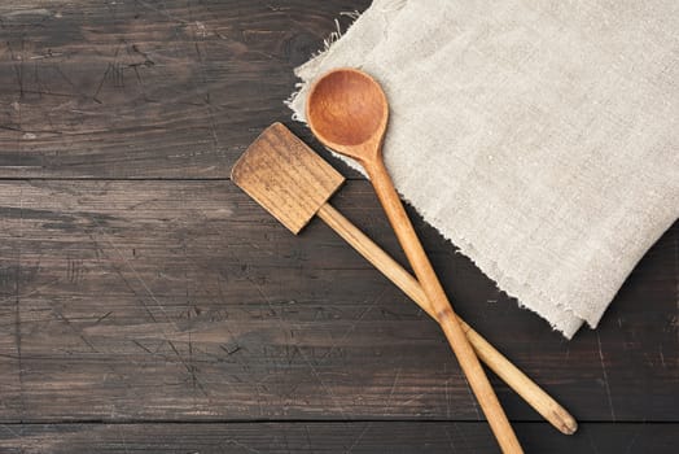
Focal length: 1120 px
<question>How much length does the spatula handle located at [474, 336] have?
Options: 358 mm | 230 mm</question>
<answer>230 mm</answer>
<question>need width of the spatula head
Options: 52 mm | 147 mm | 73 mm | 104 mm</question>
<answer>52 mm</answer>
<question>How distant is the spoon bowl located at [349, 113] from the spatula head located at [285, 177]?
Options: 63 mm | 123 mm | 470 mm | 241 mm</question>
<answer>63 mm</answer>
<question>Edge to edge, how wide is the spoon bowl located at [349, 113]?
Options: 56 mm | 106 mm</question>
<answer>56 mm</answer>
